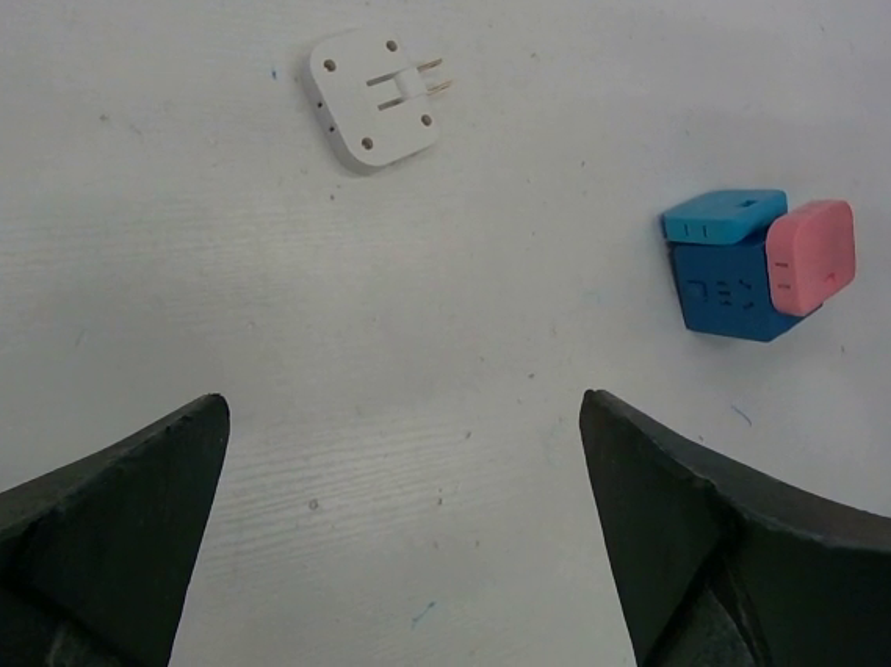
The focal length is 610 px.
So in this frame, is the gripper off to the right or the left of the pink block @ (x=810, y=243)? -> left
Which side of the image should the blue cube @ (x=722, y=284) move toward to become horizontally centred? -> left
